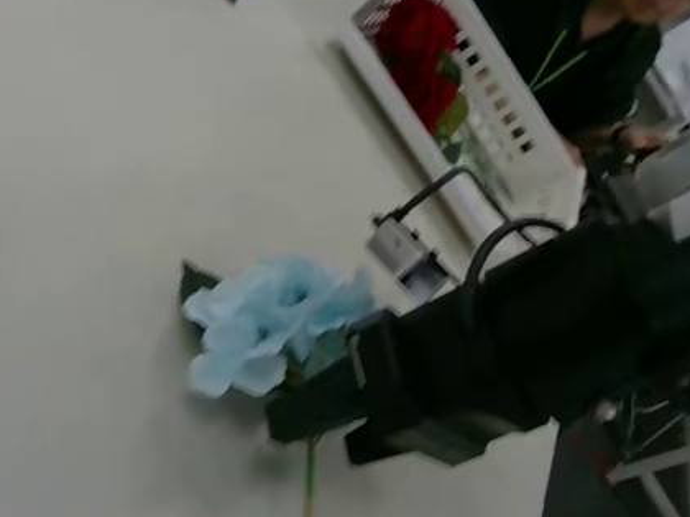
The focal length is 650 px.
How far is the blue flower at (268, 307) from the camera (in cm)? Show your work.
Real size ≈ 6.5 cm
Opposite edges: (251, 267), (294, 369)
Apparent size = √((294 - 251)² + (369 - 267)²) = 111 px
Distance = focal length × real size / apparent size = 650 × 6.5 / 111 = 38.1 cm
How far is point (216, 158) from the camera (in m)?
0.484
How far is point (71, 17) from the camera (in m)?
0.433
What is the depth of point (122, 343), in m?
0.348
